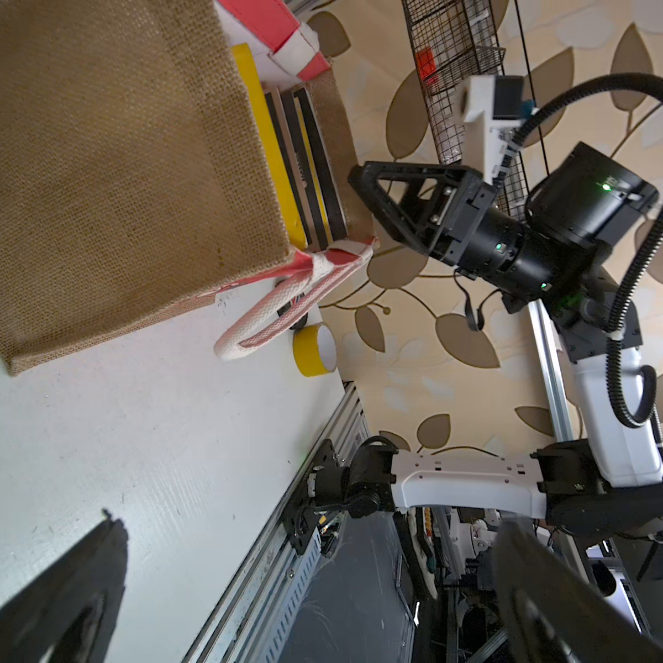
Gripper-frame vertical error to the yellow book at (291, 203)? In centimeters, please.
up 3.1 centimeters
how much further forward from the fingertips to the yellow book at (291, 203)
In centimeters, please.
30.1 centimeters
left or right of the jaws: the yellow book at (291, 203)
left
